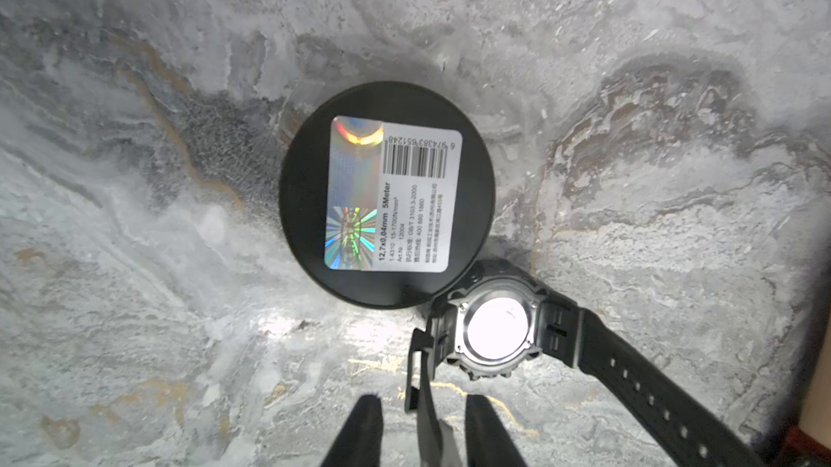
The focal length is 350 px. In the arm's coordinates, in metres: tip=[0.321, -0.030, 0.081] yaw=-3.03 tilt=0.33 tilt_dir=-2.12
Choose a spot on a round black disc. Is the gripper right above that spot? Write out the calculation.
Round black disc: at (399, 103)
Where the gripper would land: (409, 358)
Error right in the picture: about 0.001 m
Error up in the picture: about 0.082 m
Picture right, in the arm's axes = (cos(yaw), sin(yaw)) = (cos(-3.03), sin(-3.03)) = (-0.994, -0.111)
Picture up, in the arm's axes = (-sin(yaw), cos(yaw)) = (0.111, -0.994)
Move = error right * picture right + error up * picture up = 0.001 * (-0.994, -0.111) + 0.082 * (0.111, -0.994) = (0.008, -0.082) m
Target = tip + move = (0.321, -0.030) + (0.008, -0.082) = (0.329, -0.112) m
Distance to move = sqrt(0.008^2 + (-0.082)^2) = 0.082 m
Lined up (within 0.02 m)? 0.082 >= 0.02, so no
